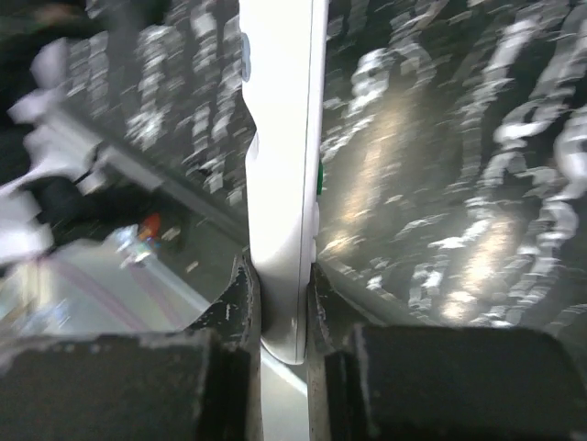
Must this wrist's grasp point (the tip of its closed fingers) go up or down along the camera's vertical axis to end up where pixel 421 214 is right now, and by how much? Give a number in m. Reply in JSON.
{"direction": "up", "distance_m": 0.028}

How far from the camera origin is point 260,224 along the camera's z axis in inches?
4.28

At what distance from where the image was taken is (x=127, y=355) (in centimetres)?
3.3

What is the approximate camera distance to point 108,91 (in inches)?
20.78

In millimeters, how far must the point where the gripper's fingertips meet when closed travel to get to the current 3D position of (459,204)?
207

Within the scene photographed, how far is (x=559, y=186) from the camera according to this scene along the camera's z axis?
0.260m

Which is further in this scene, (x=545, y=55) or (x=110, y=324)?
(x=110, y=324)

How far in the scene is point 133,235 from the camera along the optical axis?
562 millimetres

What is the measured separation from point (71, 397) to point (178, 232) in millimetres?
491

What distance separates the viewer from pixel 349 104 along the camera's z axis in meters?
0.333

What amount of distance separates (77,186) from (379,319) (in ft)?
1.293

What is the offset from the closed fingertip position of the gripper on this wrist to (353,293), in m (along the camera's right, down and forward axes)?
(0.061, 0.053, 0.226)

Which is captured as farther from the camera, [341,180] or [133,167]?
[133,167]

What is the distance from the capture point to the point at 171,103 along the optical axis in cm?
46.1

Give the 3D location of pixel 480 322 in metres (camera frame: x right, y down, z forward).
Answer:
(0.159, 0.085, 0.310)

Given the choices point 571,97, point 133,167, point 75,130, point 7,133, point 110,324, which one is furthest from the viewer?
point 110,324

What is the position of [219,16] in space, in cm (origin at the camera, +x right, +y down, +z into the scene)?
(-8.5, -22.9, 39.2)

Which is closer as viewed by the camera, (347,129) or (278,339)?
(278,339)

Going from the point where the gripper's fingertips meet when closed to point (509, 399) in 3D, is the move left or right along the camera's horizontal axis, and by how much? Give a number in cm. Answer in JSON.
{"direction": "right", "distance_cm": 2.0}

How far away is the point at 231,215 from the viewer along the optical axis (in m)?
0.445

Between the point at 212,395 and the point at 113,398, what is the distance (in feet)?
0.050

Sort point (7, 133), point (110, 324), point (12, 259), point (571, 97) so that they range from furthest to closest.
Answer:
point (110, 324) → point (12, 259) → point (7, 133) → point (571, 97)

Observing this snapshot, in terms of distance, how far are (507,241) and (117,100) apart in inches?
20.74

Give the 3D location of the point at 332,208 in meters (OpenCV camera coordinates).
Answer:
(0.036, -0.017, 0.366)

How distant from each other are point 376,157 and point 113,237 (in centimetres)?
47.0

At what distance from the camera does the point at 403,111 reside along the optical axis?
12.15 inches

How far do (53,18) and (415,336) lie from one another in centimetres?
26.8
